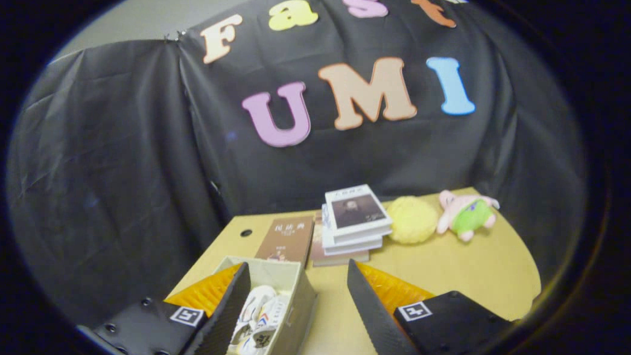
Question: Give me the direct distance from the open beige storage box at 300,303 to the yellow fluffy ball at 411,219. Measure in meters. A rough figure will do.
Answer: Looks like 0.39 metres.

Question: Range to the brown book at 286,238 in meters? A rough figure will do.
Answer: 0.63 metres or so.

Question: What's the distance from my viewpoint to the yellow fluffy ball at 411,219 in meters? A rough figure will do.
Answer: About 0.50 metres from the camera.

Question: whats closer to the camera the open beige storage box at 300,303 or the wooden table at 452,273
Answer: Closer: the open beige storage box

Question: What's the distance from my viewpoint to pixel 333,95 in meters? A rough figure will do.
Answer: Pixel 333,95 sits about 0.76 metres away.

